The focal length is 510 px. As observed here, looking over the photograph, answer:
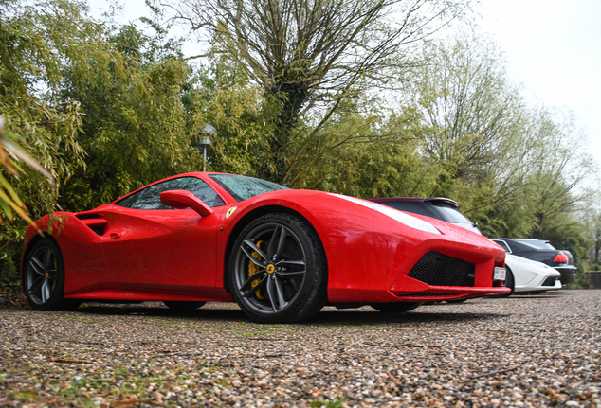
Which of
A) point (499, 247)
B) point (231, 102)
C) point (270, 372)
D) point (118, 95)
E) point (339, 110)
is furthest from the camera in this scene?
point (339, 110)

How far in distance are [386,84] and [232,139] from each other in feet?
12.5

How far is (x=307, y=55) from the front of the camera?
10.6 meters

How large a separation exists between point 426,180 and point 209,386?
13.9 metres

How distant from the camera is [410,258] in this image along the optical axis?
9.75ft

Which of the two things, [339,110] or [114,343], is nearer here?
[114,343]

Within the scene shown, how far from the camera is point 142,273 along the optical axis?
3.97 metres

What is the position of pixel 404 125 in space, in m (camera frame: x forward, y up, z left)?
(11.40, 1.77, -2.33)

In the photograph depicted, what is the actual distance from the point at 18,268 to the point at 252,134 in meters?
4.07

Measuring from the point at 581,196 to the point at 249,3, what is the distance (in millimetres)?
21426

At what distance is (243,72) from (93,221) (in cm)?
542

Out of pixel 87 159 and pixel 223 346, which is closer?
pixel 223 346

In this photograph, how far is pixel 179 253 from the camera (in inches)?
147

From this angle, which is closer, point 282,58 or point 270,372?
point 270,372

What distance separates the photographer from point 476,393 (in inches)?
57.9

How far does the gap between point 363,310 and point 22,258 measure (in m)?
3.34

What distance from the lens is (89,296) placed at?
4352mm

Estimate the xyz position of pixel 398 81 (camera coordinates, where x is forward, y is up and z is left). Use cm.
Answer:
(1041, 251, -201)

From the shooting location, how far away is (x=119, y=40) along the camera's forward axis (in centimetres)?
1031

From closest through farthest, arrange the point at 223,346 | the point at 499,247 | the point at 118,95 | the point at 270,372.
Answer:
the point at 270,372 < the point at 223,346 < the point at 499,247 < the point at 118,95

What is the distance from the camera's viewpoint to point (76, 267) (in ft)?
14.5

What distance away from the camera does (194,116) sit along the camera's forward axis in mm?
7881

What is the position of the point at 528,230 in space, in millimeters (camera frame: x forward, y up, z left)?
(22955, -1198, -10296)
